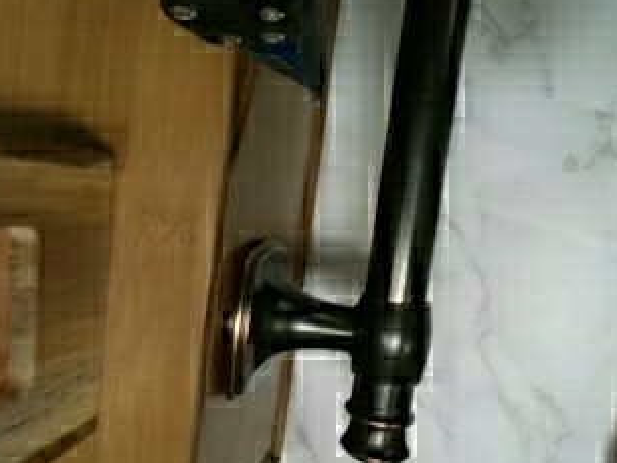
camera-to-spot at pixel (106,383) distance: 7 inches.
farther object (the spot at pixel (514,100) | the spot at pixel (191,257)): The spot at pixel (514,100).
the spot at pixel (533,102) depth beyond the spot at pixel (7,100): 3 inches.
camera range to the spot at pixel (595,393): 11 inches.
